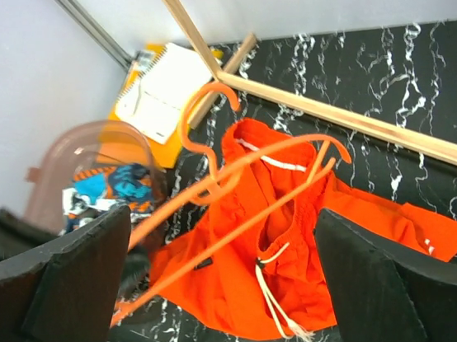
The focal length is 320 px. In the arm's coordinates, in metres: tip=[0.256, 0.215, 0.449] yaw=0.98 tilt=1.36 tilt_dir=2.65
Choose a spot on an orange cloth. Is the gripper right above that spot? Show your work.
Orange cloth: pixel (221, 292)
Spot straight below the gripper: (336, 298)
Offset right in the picture ≈ -0.185 m
Offset up in the picture ≈ 0.016 m
Picture right, in the arm's axes = (cos(yaw), sin(yaw)) = (cos(0.98), sin(0.98)) = (0.557, 0.830)
Picture up, in the arm's axes = (-sin(yaw), cos(yaw)) = (-0.830, 0.557)
Move = offset right × picture right + offset up × picture up = -0.185 × (0.557, 0.830) + 0.016 × (-0.830, 0.557) = (-0.116, -0.145) m
Goal = tip + move = (0.256, 0.215) + (-0.116, -0.145) = (0.140, 0.070) m
Length of the move = √((-0.116)² + (-0.145)²) = 0.186 m
Lined up (within 0.02 m)? 0.186 ≥ 0.02, so no
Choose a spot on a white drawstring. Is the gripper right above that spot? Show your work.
White drawstring: pixel (307, 336)
Spot straight below the gripper: (336, 298)
Offset right in the picture ≈ -0.041 m
Offset up in the picture ≈ -0.053 m
Picture right, in the arm's axes = (cos(yaw), sin(yaw)) = (cos(0.98), sin(0.98)) = (0.557, 0.830)
Picture up, in the arm's axes = (-sin(yaw), cos(yaw)) = (-0.830, 0.557)
Move = offset right × picture right + offset up × picture up = -0.041 × (0.557, 0.830) + (-0.053) × (-0.830, 0.557) = (0.021, -0.064) m
Goal = tip + move = (0.256, 0.215) + (0.021, -0.064) = (0.277, 0.151) m
Length of the move = √(0.021² + (-0.064)²) = 0.067 m
Lined up (within 0.02 m)? 0.067 ≥ 0.02, so no
